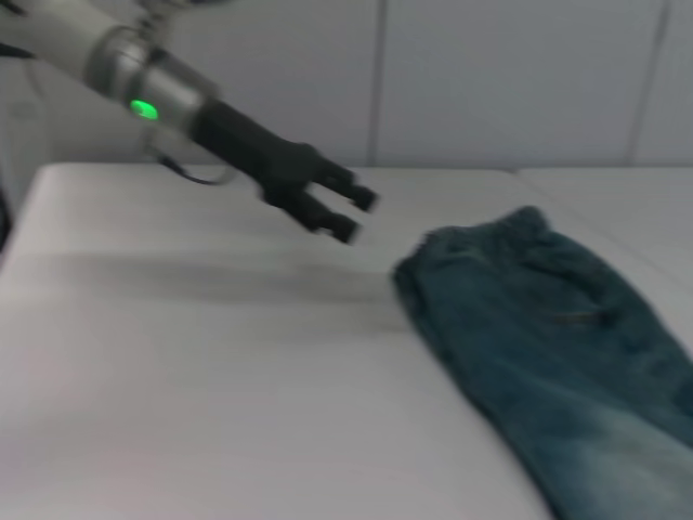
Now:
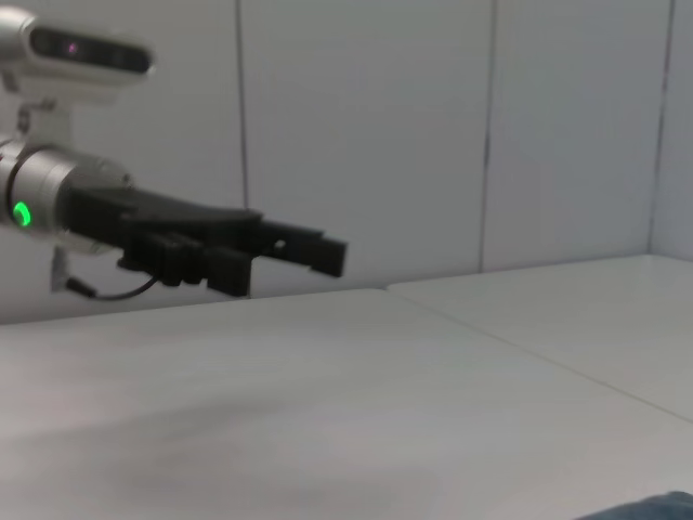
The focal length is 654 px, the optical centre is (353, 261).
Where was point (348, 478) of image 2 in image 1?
[433, 379]
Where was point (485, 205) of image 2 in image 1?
[650, 91]
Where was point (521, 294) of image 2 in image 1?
[669, 198]
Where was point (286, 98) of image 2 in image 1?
out of view
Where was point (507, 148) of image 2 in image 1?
[690, 27]
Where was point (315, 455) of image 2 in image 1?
[406, 349]
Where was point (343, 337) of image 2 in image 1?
[460, 223]
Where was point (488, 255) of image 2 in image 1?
[641, 148]
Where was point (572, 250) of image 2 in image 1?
out of view
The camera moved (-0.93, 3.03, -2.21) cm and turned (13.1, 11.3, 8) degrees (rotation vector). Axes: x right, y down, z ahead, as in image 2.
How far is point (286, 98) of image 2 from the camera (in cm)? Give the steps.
Match in image 1: out of view, so can't triangulate
Depth ≈ 79.9 cm
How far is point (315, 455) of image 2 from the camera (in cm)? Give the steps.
Match in image 1: (406, 349)
Lens distortion: small
With the camera's turn undone = (406, 349) rotated by (-13.1, -11.3, -8) degrees = (299, 510)
Disparity in y = 510 - 455 = 55 px
Pixels from centre = 510 - 261 = 249 px
Depth = (focal length * move down - pixels from centre * move ahead) / disparity = (654 * 3.03 - 249 * (-2.21)) / 55 = (1981.62 - (-550.29)) / 55 = 2531.91 / 55 = 46.0 cm
